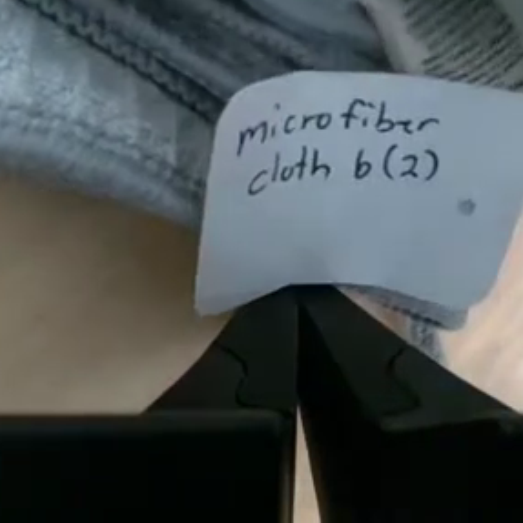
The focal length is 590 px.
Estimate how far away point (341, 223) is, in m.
0.094
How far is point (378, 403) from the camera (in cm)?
6.1
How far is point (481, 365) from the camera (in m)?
0.161
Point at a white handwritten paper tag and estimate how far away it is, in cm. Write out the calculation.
Position in the image: (376, 195)
Endpoints: (367, 293), (380, 73)
Apparent size = √((380 − 367)² + (293 − 73)²) = 220 px
Real size ≈ 3.7 cm
Distance from the camera = focal length × real size / apparent size = 590 × 3.7 / 220 = 9.9 cm
